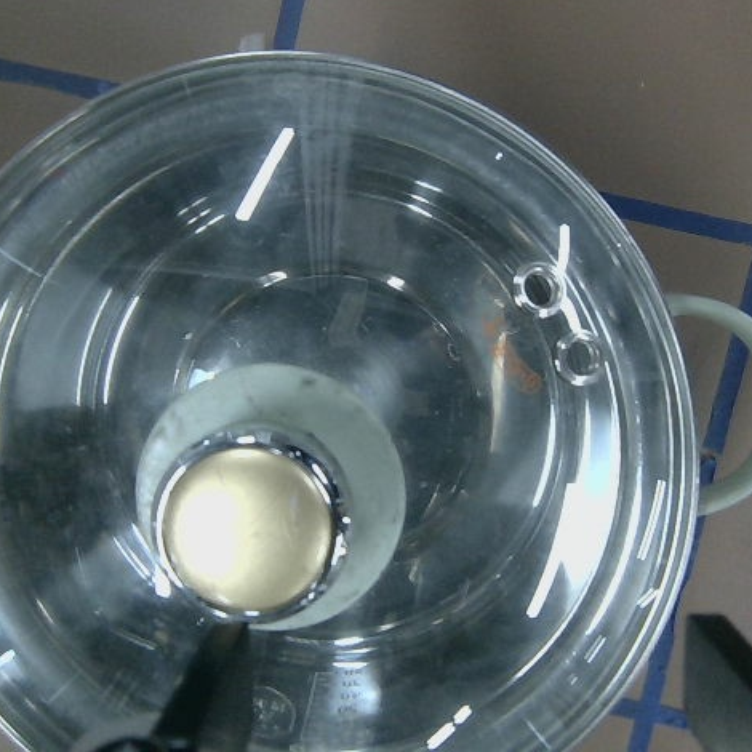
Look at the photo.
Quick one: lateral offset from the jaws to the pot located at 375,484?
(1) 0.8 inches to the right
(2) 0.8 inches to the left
(2) 0.8 inches to the left
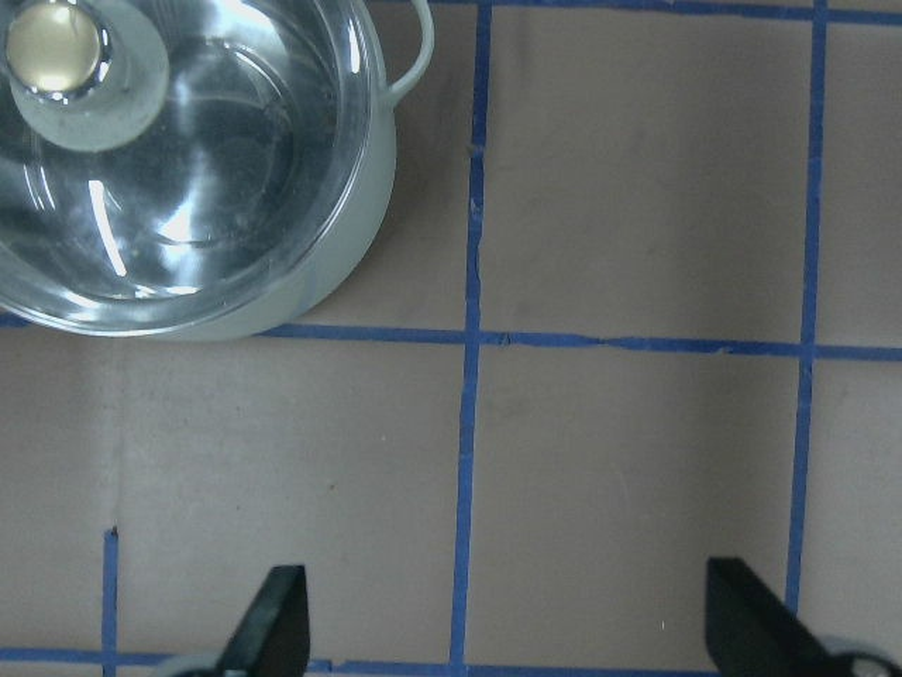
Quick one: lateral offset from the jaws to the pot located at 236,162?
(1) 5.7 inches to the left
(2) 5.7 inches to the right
(1) 5.7 inches to the left
